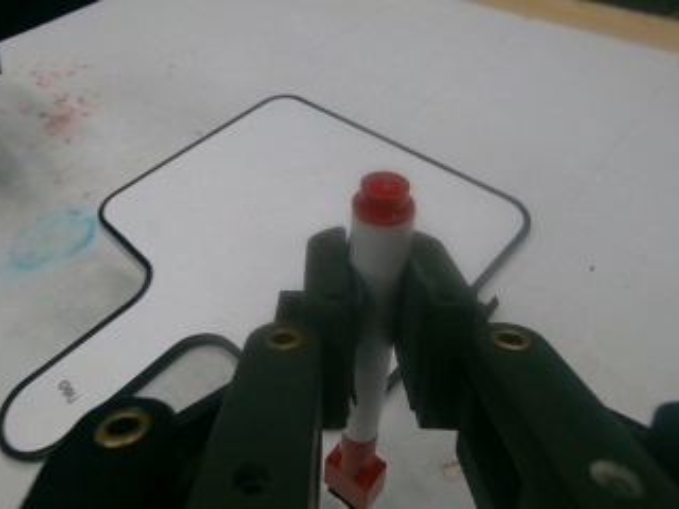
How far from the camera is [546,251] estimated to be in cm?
23.2

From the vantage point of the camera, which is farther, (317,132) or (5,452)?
(317,132)

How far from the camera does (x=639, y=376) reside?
0.189 meters

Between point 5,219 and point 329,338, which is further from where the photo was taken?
point 5,219

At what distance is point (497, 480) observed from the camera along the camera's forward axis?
0.065m

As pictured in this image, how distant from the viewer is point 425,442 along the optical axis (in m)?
0.178

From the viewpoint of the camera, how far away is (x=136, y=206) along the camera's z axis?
10.67 inches

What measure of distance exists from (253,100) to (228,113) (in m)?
0.022

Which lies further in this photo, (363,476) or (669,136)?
(669,136)

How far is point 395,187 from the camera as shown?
0.082 metres

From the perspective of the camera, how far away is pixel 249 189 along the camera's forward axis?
27.2cm

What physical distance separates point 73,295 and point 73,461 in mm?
214

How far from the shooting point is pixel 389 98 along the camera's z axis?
32.9cm

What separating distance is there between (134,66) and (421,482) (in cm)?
38.6

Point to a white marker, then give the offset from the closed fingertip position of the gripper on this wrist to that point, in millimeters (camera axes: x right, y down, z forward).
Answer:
(382,308), offset (2, 4, -20)

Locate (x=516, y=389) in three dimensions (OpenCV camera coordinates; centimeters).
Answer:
(2.3, 1.8, 6.0)

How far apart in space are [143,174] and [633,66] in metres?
0.349

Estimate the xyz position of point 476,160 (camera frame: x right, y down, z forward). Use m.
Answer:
(0.083, -0.057, 0.280)
